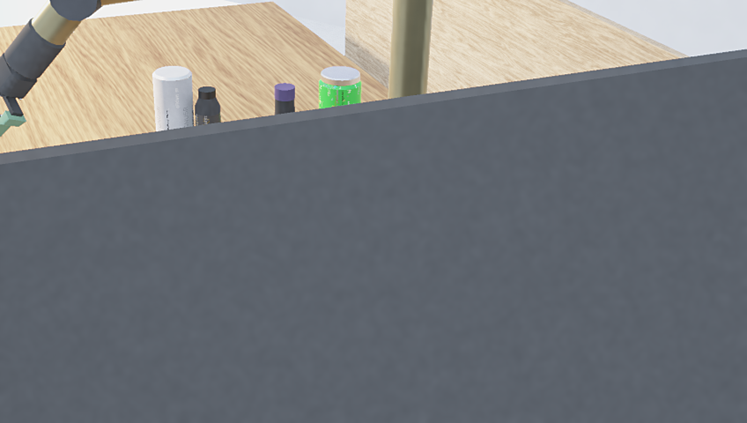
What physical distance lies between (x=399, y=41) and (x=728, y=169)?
376 millimetres

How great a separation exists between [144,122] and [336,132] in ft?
4.53

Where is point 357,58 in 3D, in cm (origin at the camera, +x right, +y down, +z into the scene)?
(-4.8, -45.1, 308.3)

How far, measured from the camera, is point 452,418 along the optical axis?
1.05 meters

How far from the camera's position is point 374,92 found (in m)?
2.35

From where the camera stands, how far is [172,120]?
1.79 metres

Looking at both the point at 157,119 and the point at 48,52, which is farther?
the point at 157,119

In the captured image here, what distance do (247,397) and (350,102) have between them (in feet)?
3.82

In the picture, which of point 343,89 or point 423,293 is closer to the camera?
point 423,293

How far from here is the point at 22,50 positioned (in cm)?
121.2

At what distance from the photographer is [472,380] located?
1042 mm

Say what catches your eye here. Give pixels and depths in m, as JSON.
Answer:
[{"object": "can", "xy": [173, 98], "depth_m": 1.771}]

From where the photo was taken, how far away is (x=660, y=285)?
1.10 meters

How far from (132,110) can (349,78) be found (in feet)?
1.66

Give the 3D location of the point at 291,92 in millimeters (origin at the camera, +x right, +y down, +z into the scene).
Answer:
(-119, -173, 1510)

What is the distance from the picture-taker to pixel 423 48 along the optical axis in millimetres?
1163

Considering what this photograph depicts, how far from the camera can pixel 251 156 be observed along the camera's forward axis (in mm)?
825

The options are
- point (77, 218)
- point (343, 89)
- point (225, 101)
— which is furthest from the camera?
point (225, 101)
